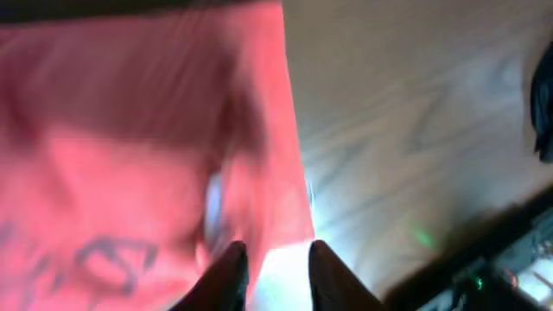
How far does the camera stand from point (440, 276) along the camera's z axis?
0.31 metres

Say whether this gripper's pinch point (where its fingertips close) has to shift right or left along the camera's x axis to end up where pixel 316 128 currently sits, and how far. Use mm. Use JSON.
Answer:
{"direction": "right", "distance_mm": 30}

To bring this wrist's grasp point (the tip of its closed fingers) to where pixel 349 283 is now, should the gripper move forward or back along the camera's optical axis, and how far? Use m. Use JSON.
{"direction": "back", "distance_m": 0.031}

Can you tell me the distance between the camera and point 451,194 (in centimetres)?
29.4

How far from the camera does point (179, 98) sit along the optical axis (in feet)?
0.52

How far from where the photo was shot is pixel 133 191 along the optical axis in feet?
0.55

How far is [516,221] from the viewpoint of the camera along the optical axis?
333mm

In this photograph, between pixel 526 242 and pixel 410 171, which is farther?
pixel 526 242

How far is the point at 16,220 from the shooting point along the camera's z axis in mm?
149

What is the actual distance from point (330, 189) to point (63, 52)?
0.20m

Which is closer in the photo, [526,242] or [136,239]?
[136,239]

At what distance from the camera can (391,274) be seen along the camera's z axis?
30.9 centimetres

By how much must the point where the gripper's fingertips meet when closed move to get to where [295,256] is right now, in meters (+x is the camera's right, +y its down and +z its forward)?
(0.016, 0.052, 0.147)

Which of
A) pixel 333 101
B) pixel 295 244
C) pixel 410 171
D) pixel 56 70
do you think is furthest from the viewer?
pixel 410 171

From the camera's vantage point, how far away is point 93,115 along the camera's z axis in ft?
0.49

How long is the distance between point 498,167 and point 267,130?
0.28m

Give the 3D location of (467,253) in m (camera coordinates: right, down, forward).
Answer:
(0.219, 0.112, 0.321)

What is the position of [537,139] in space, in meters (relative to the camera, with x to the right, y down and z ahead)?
(0.291, -0.019, 0.311)

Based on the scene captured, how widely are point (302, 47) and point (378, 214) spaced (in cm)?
17.0

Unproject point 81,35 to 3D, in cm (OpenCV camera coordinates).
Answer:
(-9.8, -6.0, 13.8)

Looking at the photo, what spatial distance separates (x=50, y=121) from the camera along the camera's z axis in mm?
142

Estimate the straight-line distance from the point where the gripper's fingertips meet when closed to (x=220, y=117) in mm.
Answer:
101

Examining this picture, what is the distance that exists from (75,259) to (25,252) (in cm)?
2.4

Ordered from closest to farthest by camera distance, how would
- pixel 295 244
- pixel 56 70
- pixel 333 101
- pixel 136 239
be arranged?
pixel 56 70, pixel 136 239, pixel 333 101, pixel 295 244

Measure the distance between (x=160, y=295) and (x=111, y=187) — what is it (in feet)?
0.29

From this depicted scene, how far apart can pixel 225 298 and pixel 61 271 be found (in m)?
0.16

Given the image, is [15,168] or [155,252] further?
[155,252]
